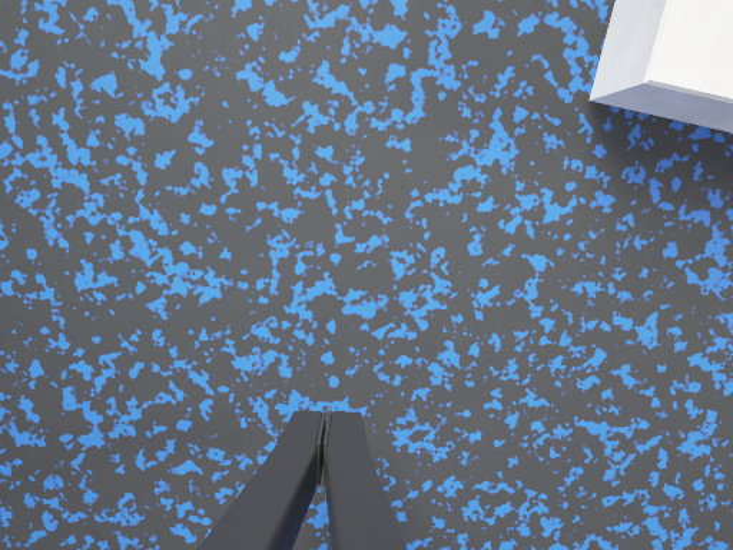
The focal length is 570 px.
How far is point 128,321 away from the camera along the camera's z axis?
0.161 metres

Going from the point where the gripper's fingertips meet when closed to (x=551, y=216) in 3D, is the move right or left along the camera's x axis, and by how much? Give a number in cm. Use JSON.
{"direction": "right", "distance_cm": 6.2}

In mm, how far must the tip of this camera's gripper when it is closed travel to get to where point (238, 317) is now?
41

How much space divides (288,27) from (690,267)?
0.424 ft

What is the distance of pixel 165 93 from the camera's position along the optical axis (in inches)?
5.92

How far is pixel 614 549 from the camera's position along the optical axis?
0.177m

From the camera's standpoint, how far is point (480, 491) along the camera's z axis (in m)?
0.172

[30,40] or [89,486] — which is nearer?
[30,40]

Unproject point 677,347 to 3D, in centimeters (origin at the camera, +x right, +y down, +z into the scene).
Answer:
(9.1, 2.1, 16.6)

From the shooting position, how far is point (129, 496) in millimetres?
170

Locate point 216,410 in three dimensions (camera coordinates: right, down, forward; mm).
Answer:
(-44, 39, 166)

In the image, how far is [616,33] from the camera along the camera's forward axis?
5.65 inches

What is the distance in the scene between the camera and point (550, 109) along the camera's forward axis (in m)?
0.154

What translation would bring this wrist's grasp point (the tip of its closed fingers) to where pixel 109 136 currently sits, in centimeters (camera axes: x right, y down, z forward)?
(-5.8, -7.8, 0.2)

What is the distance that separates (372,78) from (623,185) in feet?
0.246

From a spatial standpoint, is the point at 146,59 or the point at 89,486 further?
the point at 89,486

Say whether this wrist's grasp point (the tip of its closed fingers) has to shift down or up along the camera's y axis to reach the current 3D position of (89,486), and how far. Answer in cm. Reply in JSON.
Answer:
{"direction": "down", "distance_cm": 2.2}

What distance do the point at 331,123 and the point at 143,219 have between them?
5.8 centimetres

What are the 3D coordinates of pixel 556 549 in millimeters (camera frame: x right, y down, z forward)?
(59, 85, 176)

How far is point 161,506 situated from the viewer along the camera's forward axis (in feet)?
0.560

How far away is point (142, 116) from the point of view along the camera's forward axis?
0.151 metres

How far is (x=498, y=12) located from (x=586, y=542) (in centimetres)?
15.7

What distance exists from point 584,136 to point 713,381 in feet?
0.271

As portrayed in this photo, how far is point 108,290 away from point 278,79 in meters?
0.075
